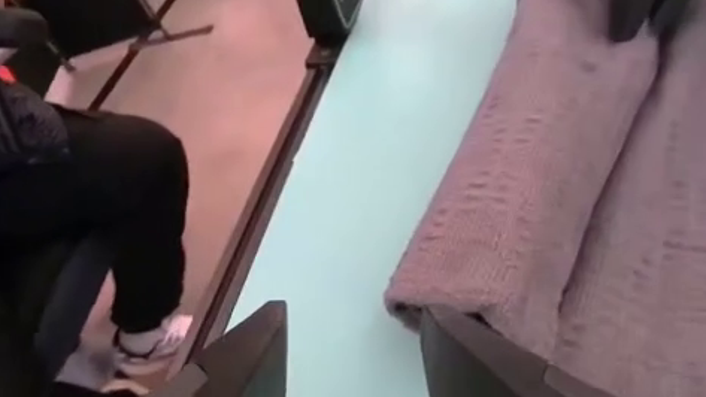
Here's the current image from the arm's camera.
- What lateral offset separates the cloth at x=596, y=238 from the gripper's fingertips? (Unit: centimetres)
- Right: 11.8 centimetres.
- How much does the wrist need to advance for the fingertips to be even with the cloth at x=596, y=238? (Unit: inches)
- 4.1 inches.
